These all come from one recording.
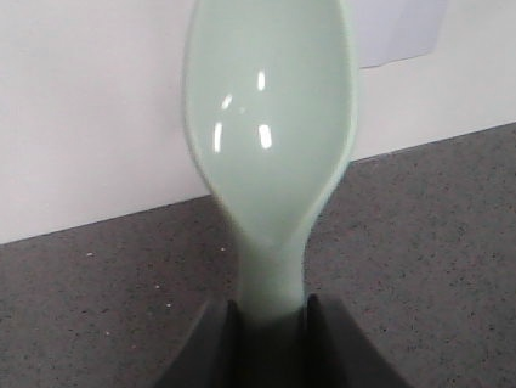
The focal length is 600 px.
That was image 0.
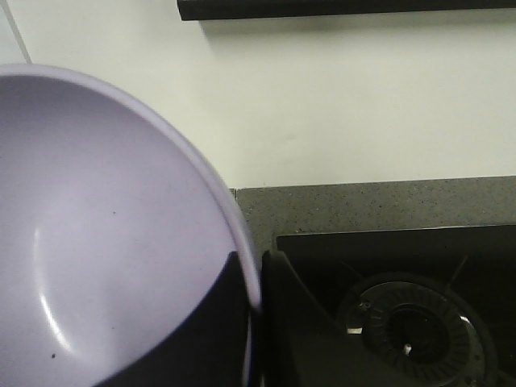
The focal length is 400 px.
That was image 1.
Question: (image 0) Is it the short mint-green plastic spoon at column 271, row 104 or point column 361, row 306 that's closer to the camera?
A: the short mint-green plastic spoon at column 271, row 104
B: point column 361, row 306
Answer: A

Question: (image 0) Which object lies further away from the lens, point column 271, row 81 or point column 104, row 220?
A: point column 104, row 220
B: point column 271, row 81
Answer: A

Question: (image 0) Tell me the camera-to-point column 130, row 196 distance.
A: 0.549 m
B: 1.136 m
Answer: A

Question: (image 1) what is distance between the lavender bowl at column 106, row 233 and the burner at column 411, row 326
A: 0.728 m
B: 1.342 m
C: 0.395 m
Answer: C

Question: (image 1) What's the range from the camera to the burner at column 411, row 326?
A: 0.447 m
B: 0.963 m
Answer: A

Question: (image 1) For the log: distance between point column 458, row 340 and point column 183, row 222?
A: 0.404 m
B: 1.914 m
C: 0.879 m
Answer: A

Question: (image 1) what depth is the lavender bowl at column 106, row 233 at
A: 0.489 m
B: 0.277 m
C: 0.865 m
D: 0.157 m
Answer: D

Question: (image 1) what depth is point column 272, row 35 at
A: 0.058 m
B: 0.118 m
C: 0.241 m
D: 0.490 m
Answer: D

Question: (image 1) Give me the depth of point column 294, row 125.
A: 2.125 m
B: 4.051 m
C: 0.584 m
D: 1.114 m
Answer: C

